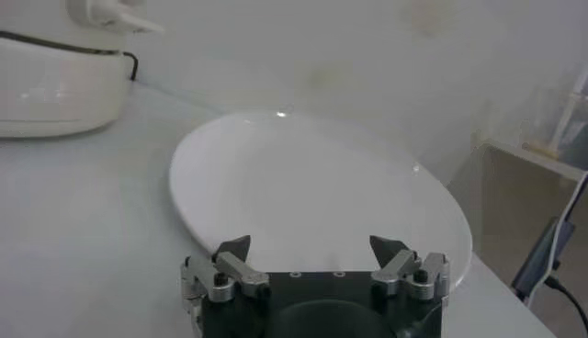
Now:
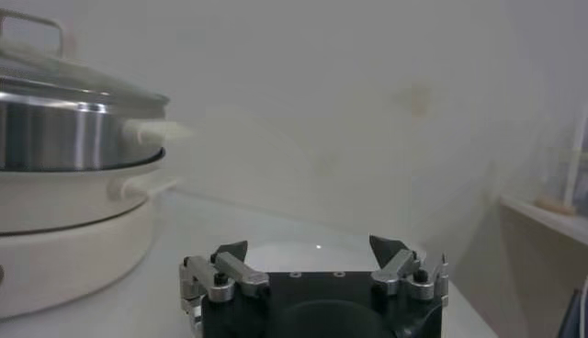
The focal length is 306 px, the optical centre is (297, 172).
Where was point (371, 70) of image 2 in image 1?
out of view
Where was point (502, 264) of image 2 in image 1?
[476, 206]
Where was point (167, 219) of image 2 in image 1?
[140, 105]
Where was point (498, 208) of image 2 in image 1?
[486, 148]
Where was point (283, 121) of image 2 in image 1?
[281, 20]
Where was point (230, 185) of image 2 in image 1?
[213, 86]
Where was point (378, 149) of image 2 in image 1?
[378, 68]
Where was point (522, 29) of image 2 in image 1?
out of view
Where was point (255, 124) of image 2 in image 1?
[249, 18]
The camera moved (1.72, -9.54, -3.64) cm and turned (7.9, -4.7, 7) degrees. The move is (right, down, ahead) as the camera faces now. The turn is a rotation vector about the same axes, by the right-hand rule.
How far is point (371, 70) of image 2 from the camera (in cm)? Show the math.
Same point in image 1: out of view, so can't triangulate
Depth: about 62.0 cm
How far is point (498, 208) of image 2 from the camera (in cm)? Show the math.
Same point in image 1: (486, 148)
Lens distortion: small
Corrected for the turn = (486, 148) rotated by (-7.9, 4.7, -7) degrees = (519, 164)
Shift in y = 164 - 208 = -44 px
Pixels from centre = 164 - 172 = -8 px
Depth = (focal length * move down - pixels from centre * move ahead) / shift = (306 * (-9.54) - (-8) * (-3.64)) / (-44) = (-2919.24 - 29.12) / (-44) = -2948.36 / (-44) = 67.0 cm
